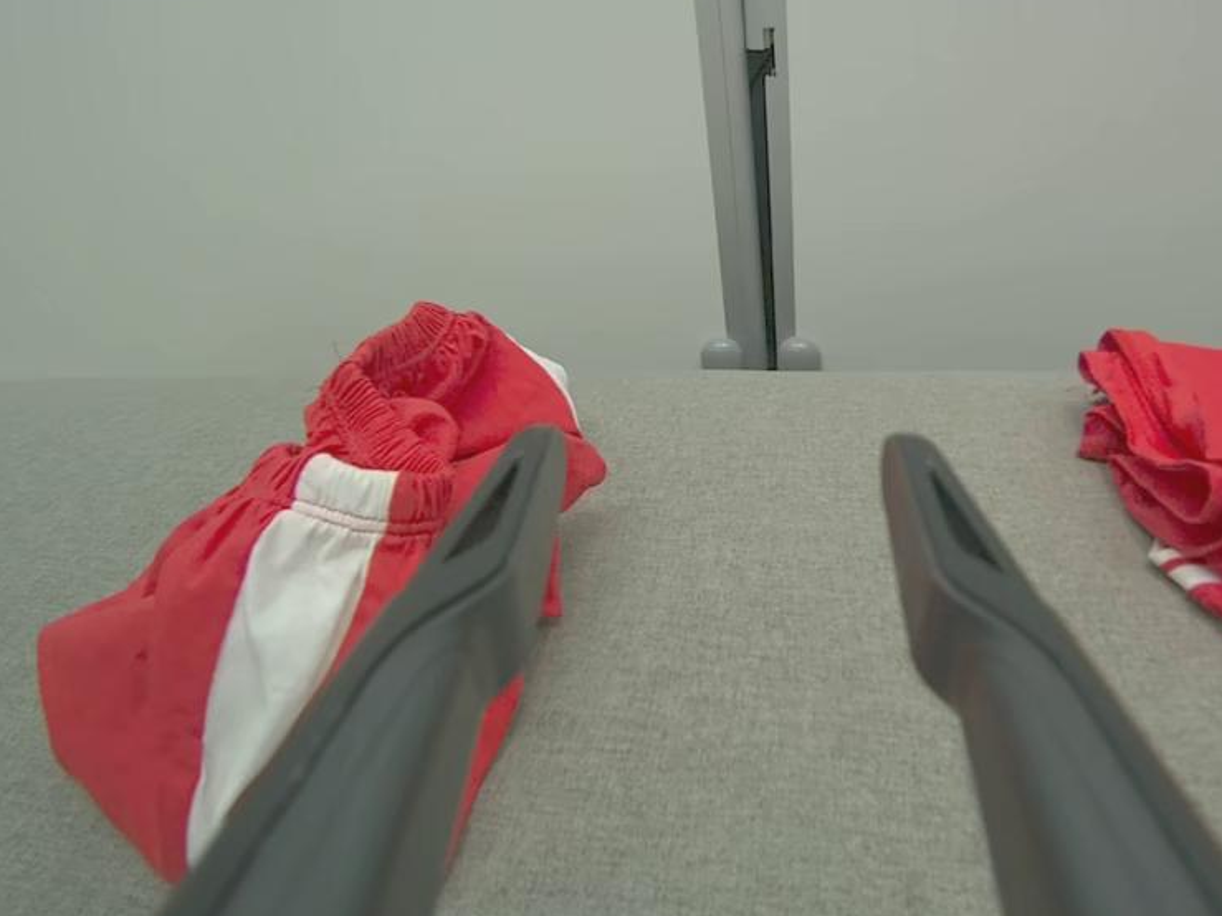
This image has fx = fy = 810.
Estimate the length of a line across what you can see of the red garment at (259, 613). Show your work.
True span ≈ 20.3 cm
Edge pixels: (81, 782), (535, 353)
Span in pixels = sqrt((535 - 81)^2 + (782 - 353)^2) = 625 px
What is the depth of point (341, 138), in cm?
68.9
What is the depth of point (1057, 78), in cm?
57.3
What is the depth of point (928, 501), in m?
0.09
